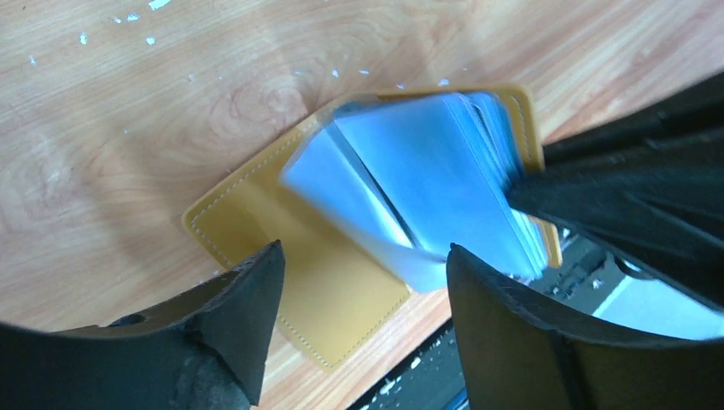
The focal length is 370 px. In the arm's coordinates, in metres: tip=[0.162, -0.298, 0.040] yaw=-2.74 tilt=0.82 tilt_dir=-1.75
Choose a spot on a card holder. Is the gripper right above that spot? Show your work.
Card holder: pixel (342, 295)
Going straight down, the gripper lands at: (333, 232)
Error right in the picture ≈ 0.006 m
Error up in the picture ≈ -0.034 m
Picture right, in the arm's axes = (cos(yaw), sin(yaw)) = (cos(-2.74), sin(-2.74)) = (-0.920, -0.391)
Picture up, in the arm's axes = (-sin(yaw), cos(yaw)) = (0.391, -0.920)
Move = error right × picture right + error up × picture up = 0.006 × (-0.920, -0.391) + (-0.034) × (0.391, -0.920) = (-0.019, 0.029) m
New position = tip + move = (0.162, -0.298) + (-0.019, 0.029) = (0.143, -0.269) m
Length of the move = √((-0.019)² + 0.029²) = 0.035 m
Lined up (within 0.02 m)? 0.035 ≥ 0.02, so no
